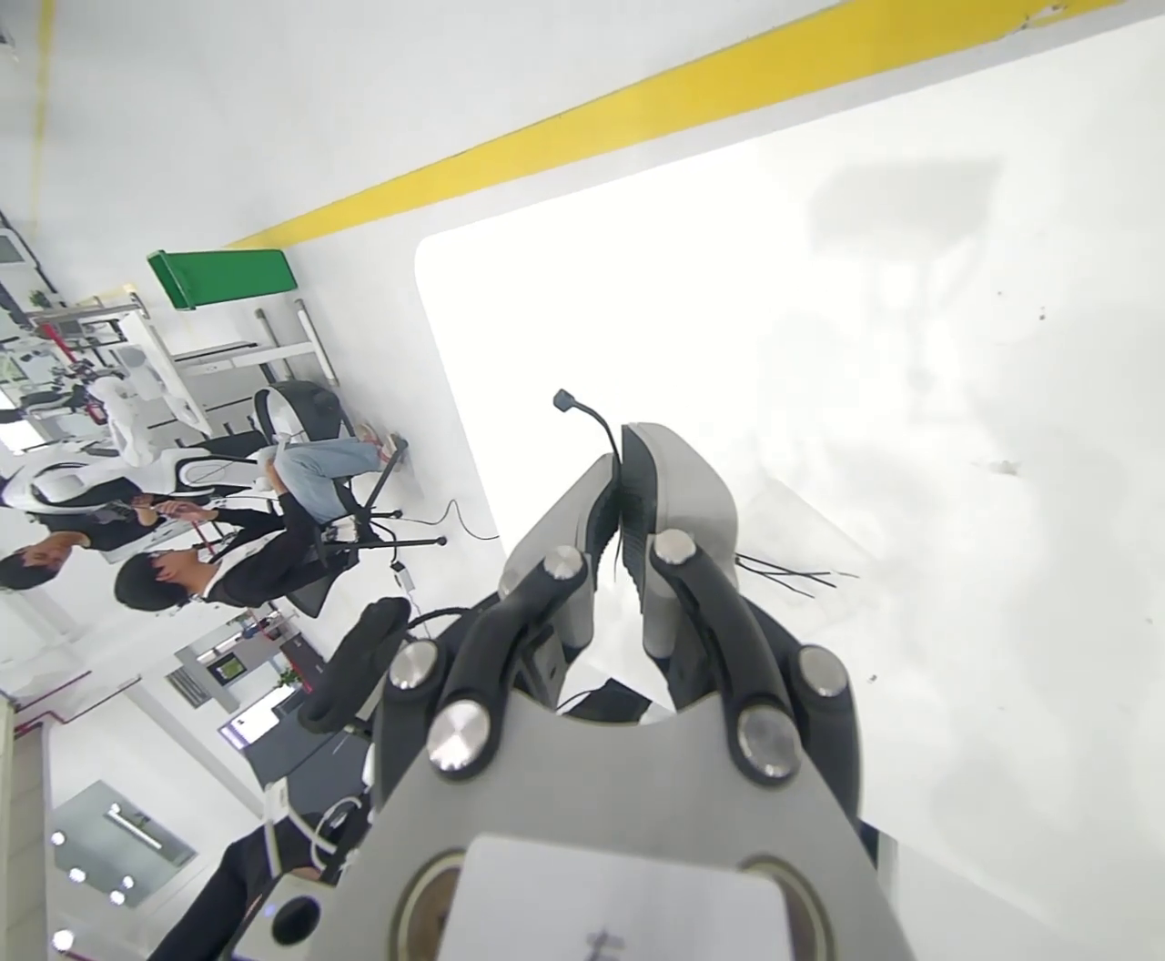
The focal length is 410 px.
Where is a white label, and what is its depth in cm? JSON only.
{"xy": [528, 902], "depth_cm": 4.4}
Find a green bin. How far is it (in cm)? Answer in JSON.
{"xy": [196, 278], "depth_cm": 183.0}
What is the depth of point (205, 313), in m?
3.00
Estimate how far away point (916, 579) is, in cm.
27.1
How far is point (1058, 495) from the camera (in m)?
0.21
